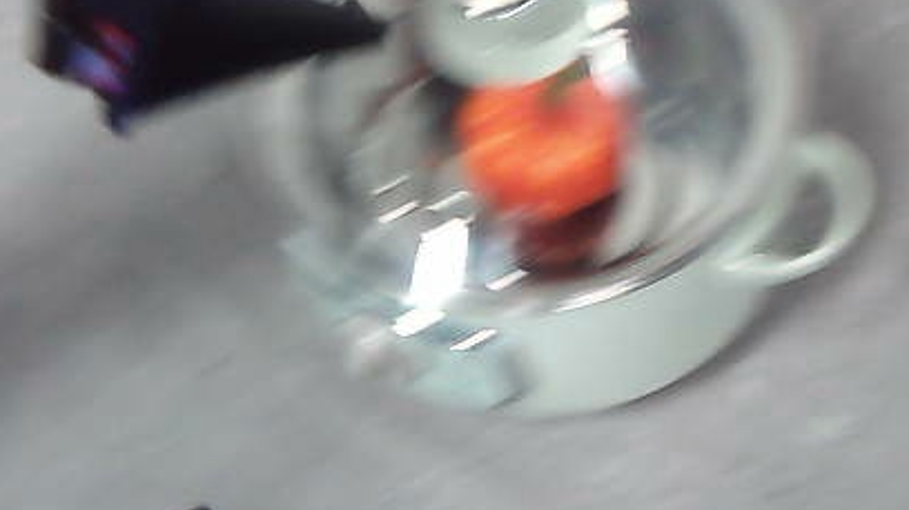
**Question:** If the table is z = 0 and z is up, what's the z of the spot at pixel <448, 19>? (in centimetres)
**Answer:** approximately 17.8 cm

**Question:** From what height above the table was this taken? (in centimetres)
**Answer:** approximately 48.1 cm

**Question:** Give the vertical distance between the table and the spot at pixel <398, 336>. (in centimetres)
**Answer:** approximately 10.6 cm

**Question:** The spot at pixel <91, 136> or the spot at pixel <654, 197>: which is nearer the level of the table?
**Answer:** the spot at pixel <91, 136>

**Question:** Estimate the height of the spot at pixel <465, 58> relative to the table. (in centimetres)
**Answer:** approximately 16.7 cm

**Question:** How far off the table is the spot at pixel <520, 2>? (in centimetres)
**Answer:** approximately 18.9 cm

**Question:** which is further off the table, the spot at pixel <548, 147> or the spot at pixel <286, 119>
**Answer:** the spot at pixel <286, 119>

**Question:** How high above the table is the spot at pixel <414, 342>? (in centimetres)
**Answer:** approximately 10.5 cm

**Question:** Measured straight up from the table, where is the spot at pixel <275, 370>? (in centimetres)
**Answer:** approximately 0.0 cm

